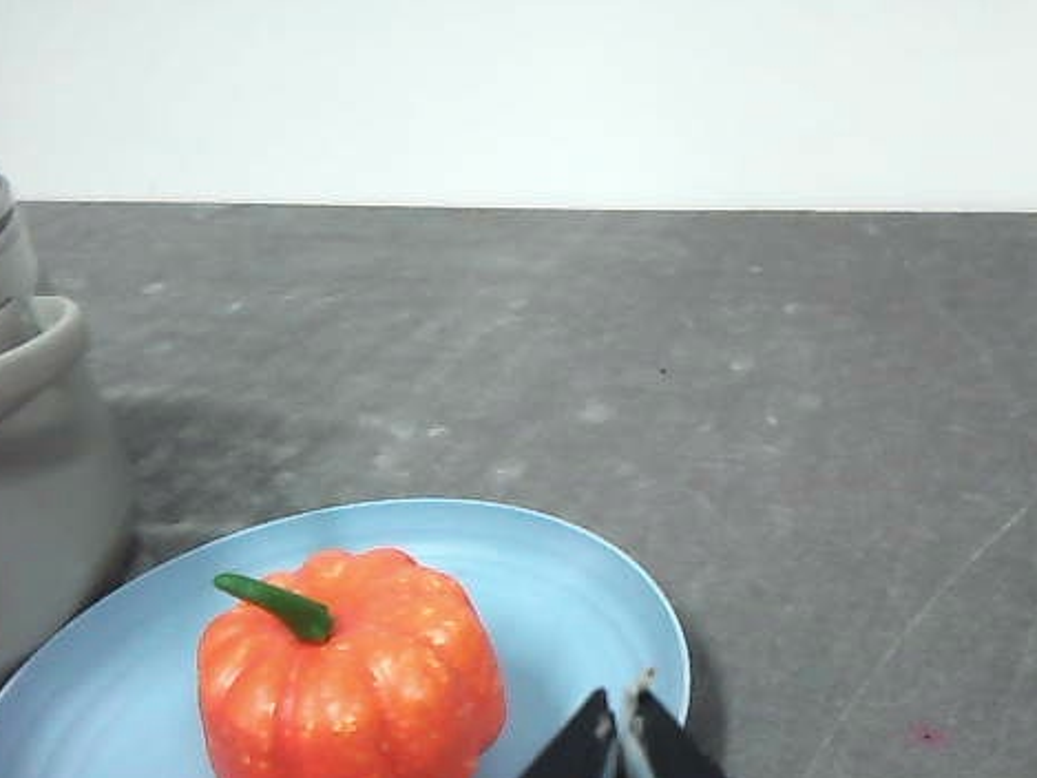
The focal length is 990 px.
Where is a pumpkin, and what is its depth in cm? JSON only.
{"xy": [350, 695], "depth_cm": 24.0}
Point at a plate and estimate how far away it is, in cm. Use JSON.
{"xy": [560, 604], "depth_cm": 34.3}
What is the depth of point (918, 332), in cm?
53.1
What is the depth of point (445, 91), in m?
0.755
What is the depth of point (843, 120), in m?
0.696
